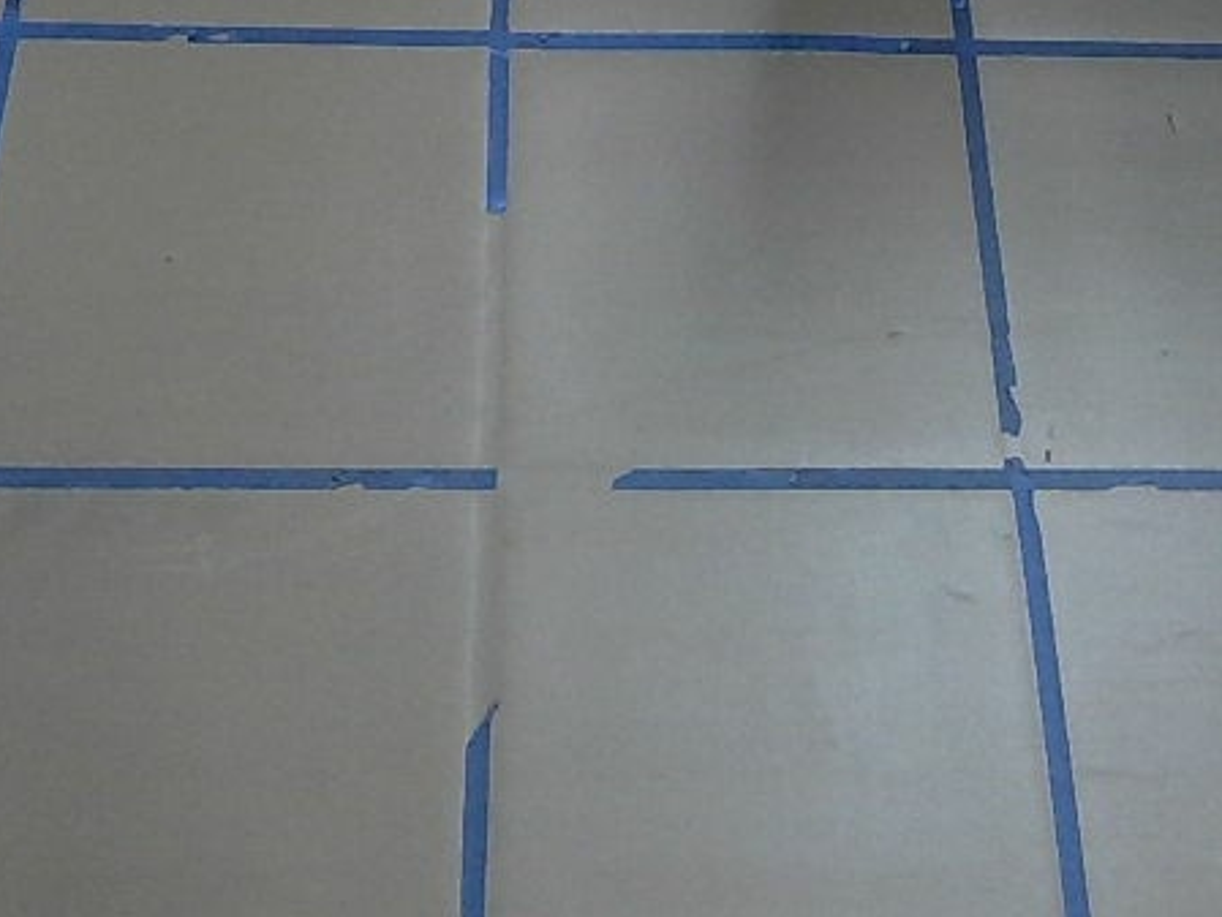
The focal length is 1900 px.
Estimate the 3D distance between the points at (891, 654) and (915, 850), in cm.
8.3
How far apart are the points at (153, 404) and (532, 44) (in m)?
0.263
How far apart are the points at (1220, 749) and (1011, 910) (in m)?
0.116
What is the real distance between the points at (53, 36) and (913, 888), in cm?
57.5
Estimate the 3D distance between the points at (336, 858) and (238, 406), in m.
0.207
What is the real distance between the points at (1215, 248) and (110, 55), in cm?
55.9
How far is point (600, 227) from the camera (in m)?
0.922
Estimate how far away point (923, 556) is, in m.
0.842
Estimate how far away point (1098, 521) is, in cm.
85.8
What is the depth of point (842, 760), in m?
0.799
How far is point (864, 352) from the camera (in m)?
0.891
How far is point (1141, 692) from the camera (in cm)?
82.0
